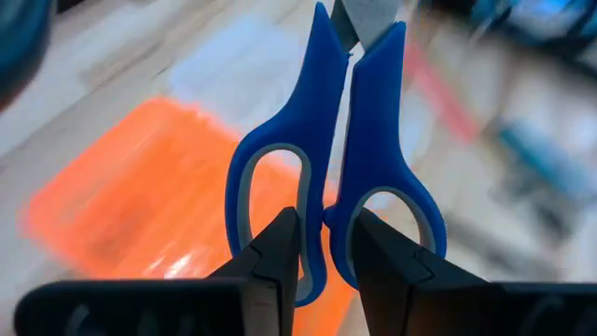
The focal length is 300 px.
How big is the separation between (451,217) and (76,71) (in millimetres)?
404

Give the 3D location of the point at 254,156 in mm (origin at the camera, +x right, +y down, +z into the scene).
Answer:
(-14, -5, 94)

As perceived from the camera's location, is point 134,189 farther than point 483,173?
No

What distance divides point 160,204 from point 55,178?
76 mm

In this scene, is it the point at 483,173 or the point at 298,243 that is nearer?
the point at 298,243

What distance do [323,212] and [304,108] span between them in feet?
0.114

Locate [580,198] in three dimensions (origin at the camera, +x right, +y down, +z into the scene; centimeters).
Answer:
(35.3, 3.4, 37.7)

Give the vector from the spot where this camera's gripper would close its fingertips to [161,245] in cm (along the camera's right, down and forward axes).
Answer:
(-11.6, 3.8, 12.0)

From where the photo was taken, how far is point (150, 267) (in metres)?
0.221

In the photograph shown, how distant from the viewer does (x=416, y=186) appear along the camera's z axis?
9.7 centimetres

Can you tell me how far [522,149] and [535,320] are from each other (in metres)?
0.449

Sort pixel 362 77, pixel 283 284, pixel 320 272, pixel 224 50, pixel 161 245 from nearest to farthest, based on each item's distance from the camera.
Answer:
pixel 283 284
pixel 362 77
pixel 320 272
pixel 161 245
pixel 224 50

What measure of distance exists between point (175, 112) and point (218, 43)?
0.115 meters

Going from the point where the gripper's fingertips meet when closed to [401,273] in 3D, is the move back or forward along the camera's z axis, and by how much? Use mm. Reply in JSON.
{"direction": "back", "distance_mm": 45}

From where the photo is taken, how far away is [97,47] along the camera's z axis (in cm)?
31.0

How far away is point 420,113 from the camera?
0.380 metres

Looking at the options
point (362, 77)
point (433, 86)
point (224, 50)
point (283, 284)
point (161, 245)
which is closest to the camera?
point (283, 284)

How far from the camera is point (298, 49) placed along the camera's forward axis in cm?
38.3

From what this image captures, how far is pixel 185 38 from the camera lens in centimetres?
34.4

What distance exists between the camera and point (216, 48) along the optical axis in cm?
34.9

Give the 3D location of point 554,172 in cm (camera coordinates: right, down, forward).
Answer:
(33.1, 0.1, 39.0)

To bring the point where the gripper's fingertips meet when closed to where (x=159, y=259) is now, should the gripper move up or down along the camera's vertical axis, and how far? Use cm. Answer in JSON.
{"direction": "down", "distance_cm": 4.7}

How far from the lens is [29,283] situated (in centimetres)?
20.3

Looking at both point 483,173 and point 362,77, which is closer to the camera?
point 362,77

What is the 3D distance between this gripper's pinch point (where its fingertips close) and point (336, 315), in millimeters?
156

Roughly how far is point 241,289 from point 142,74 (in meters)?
0.332

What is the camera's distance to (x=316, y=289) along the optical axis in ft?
0.346
